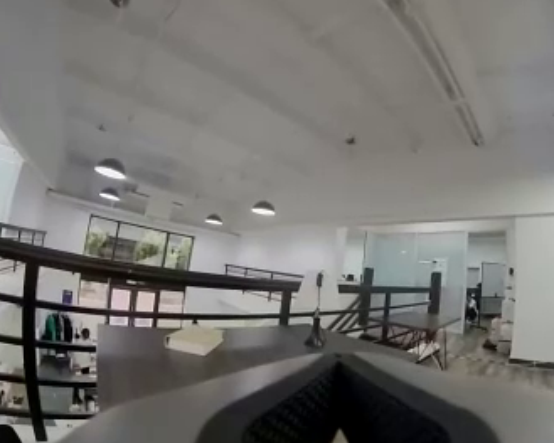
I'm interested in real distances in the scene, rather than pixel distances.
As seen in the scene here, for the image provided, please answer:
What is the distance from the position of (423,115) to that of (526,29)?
195.7cm

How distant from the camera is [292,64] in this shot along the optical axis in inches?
117.10

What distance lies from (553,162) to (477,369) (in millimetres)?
3243

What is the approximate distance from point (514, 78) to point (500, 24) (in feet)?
2.786

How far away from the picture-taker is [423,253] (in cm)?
532.3

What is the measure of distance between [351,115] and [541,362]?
4.741 m

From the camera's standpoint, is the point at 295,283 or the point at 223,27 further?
the point at 223,27

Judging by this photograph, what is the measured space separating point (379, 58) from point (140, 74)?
11.043 ft

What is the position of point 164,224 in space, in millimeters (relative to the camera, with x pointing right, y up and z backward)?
(-2843, -71, -6318)

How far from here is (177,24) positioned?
2563 mm

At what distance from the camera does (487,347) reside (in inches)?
126.17

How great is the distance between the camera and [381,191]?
4473 millimetres

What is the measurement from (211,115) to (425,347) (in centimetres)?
512.4

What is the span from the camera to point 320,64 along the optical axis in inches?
112.99

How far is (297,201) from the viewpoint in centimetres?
594.9

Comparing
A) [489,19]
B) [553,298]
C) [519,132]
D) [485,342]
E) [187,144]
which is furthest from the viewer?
[187,144]

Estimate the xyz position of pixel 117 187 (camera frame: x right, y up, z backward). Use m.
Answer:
(-4.023, 0.848, -6.059)

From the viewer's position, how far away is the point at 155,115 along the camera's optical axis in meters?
4.340

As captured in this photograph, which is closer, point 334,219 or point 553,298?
point 553,298

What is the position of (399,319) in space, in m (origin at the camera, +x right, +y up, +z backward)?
(1.170, -0.962, -2.168)

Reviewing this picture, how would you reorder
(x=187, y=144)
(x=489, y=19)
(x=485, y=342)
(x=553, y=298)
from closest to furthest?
(x=489, y=19) → (x=553, y=298) → (x=485, y=342) → (x=187, y=144)

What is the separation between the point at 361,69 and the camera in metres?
2.774

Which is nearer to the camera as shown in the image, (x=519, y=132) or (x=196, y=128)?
(x=519, y=132)
